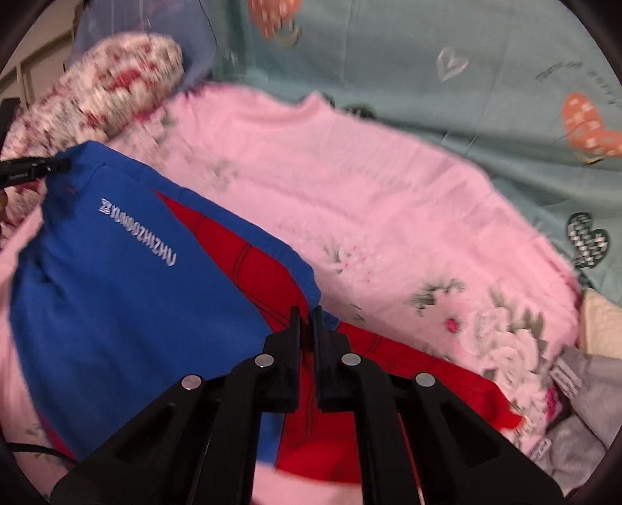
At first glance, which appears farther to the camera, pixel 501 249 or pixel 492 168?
pixel 492 168

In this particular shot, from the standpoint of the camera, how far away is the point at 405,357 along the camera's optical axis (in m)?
0.170

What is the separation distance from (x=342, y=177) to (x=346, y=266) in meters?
0.112

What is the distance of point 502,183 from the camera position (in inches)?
11.02

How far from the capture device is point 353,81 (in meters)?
0.323

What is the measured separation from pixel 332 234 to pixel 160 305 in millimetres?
172

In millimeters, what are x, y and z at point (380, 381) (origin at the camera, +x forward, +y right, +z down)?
(67, 23, 41)

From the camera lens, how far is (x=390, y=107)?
1.031 ft

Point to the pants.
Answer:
(117, 279)

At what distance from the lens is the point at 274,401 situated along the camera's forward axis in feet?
0.217

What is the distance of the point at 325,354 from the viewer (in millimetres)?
87

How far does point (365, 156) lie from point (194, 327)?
0.283 meters

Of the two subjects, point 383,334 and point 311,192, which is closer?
point 383,334

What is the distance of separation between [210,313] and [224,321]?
1.2cm

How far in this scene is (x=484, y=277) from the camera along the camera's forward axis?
8.84 inches

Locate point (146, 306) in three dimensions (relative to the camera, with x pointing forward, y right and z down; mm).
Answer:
(149, -123, 41)

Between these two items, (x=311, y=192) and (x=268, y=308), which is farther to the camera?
(x=311, y=192)

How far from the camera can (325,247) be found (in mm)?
234
